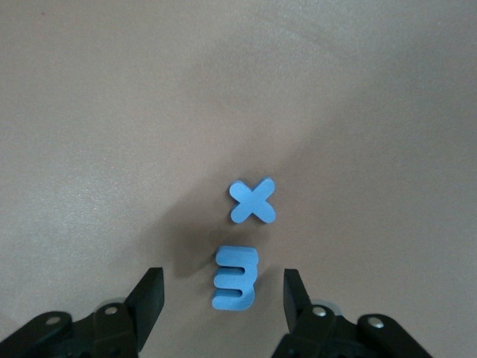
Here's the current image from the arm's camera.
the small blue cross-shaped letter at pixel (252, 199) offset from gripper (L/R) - right by 1.6 cm
